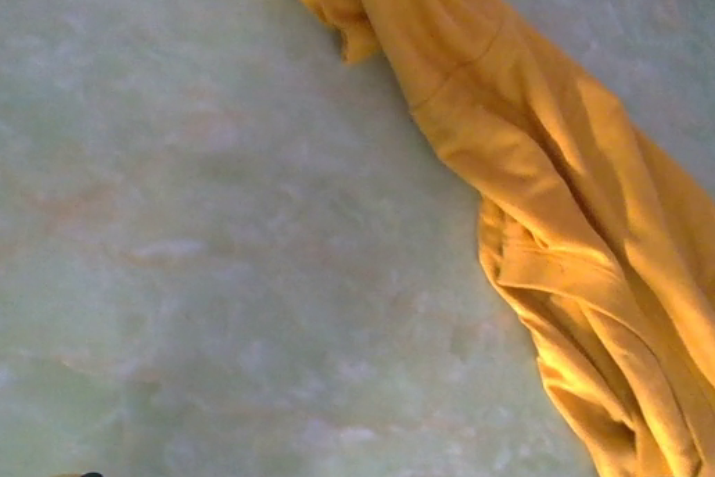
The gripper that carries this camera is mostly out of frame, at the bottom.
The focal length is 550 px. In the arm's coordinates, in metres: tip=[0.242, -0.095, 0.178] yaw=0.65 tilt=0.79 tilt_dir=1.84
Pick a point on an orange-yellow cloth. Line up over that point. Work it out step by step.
Orange-yellow cloth: pixel (663, 316)
Spot straight below the gripper: (245, 434)
Error right in the picture ≈ 0.227 m
Error up in the picture ≈ 0.066 m
Picture right, in the arm's axes = (cos(yaw), sin(yaw)) = (cos(0.65), sin(0.65)) = (0.796, 0.605)
Picture up, in the arm's axes = (-sin(yaw), cos(yaw)) = (-0.605, 0.796)
Move = error right * picture right + error up * picture up = 0.227 * (0.796, 0.605) + 0.066 * (-0.605, 0.796) = (0.141, 0.190) m
Goal = tip + move = (0.242, -0.095) + (0.141, 0.190) = (0.383, 0.095) m
Distance to move = sqrt(0.141^2 + 0.190^2) = 0.237 m
Lined up already (within 0.02 m)? 0.237 >= 0.02, so no
